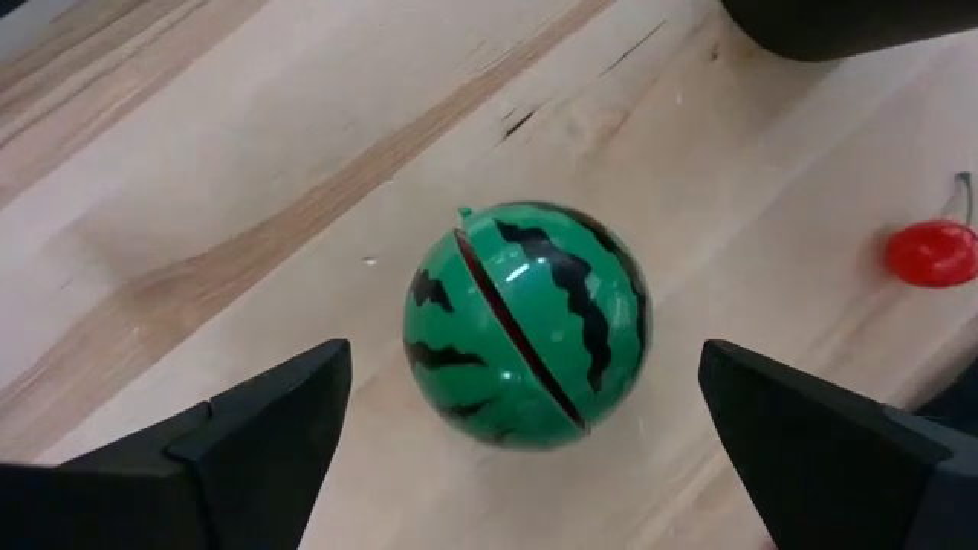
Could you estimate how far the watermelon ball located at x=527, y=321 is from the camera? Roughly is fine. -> 10 centimeters
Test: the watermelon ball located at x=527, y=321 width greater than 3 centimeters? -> yep
